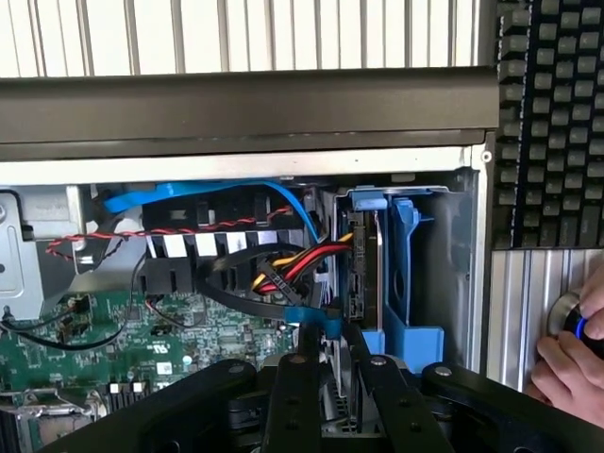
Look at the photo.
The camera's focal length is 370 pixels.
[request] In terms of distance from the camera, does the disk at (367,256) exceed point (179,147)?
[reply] yes
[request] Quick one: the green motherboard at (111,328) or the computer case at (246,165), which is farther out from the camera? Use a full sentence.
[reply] Of the pair the computer case at (246,165) and the green motherboard at (111,328), the one farther out is the green motherboard.
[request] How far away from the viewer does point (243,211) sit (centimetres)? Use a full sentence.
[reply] From where the picture was taken, point (243,211) is about 23.8 cm away.
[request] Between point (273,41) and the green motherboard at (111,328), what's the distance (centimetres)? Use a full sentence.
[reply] The distance of point (273,41) from the green motherboard at (111,328) is about 29.7 cm.
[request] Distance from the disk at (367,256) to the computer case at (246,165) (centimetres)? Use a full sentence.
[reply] The distance of the computer case at (246,165) from the disk at (367,256) is about 7.8 cm.
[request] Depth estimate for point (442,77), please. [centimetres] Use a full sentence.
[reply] The z-distance from the camera to point (442,77) is 17.0 cm.
